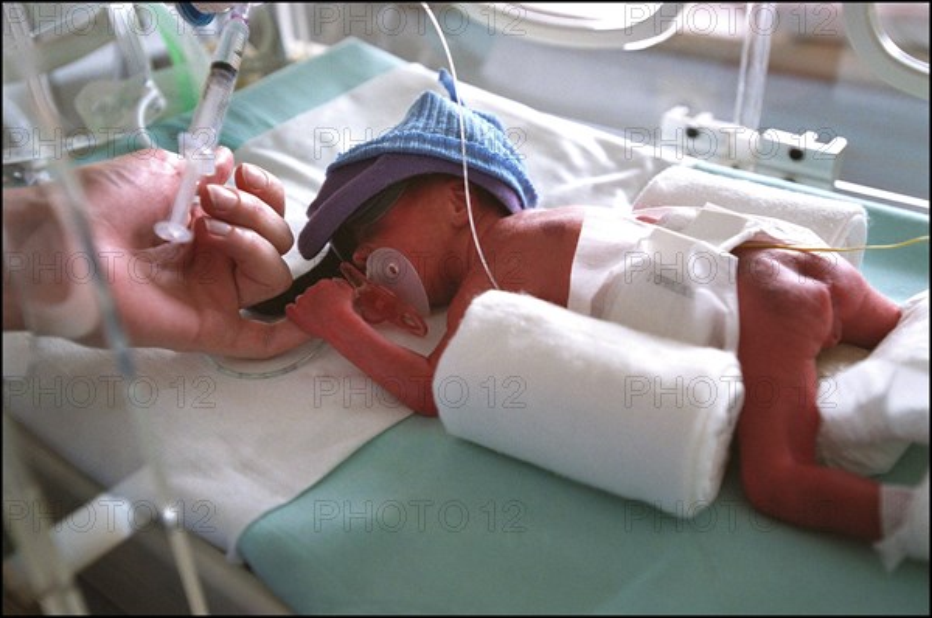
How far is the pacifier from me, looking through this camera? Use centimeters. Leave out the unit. 68
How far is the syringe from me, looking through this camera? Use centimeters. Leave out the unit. 67
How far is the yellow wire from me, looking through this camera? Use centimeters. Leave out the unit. 66
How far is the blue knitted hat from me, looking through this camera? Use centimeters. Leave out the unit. 68
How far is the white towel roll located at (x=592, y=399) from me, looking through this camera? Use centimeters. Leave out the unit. 59
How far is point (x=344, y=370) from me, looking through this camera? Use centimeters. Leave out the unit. 67
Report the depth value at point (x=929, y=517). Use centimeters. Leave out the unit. 55
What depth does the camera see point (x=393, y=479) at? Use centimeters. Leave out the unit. 62
